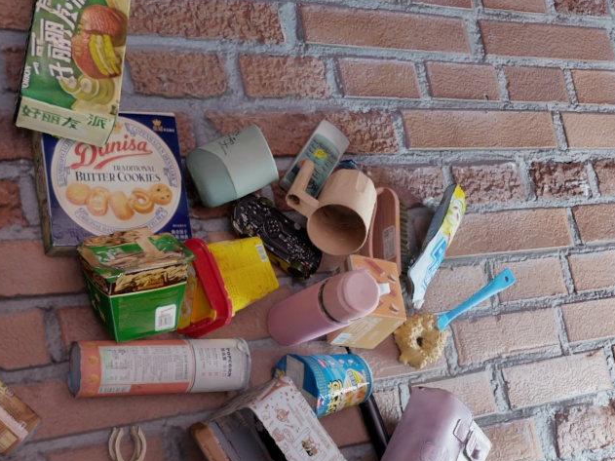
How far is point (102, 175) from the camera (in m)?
1.115
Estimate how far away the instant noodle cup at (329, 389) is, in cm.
120.6
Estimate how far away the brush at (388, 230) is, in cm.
132.0
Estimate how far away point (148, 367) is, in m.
1.067
